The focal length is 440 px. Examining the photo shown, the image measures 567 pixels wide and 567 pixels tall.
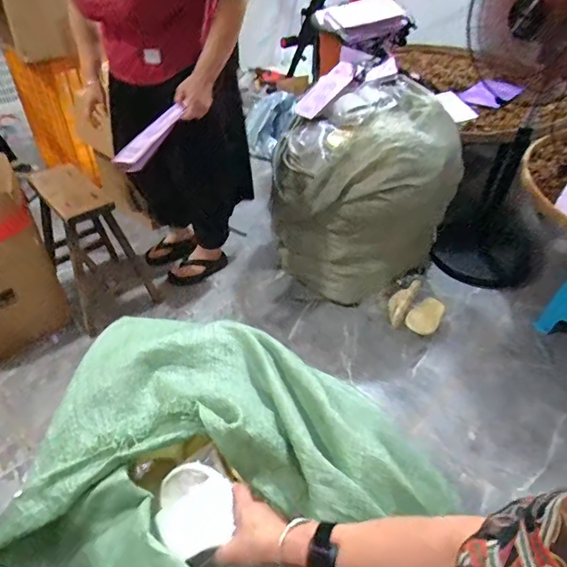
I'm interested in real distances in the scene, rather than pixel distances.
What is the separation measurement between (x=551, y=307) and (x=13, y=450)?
1815mm

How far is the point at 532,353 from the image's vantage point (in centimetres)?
160.1

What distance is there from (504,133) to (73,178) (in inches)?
62.43

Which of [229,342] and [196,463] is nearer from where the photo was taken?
[196,463]

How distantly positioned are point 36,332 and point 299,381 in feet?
3.382

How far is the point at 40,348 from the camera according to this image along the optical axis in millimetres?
1462

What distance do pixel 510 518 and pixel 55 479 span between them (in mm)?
651

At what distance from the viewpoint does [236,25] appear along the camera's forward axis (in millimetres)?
1206

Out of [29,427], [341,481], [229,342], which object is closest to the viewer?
[341,481]

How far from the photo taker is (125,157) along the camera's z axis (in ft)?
3.744

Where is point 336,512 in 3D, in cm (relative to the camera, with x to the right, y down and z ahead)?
(7.7, 33.1, 63.9)

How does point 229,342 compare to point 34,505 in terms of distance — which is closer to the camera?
point 34,505

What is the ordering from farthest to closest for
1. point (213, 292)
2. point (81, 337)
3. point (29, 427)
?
point (213, 292)
point (81, 337)
point (29, 427)

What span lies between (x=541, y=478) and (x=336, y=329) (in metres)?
0.727

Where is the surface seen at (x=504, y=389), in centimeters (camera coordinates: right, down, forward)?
(75.3, 36.0, 150.7)

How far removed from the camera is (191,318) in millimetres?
1687

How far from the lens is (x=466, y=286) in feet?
5.731

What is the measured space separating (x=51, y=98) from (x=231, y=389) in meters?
1.836

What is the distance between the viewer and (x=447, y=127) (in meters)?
1.459

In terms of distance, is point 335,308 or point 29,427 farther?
point 335,308

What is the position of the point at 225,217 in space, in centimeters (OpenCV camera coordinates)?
(-23.5, -26.9, 180.1)

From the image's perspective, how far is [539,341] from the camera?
5.407 feet

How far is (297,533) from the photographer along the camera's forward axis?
1.685 feet
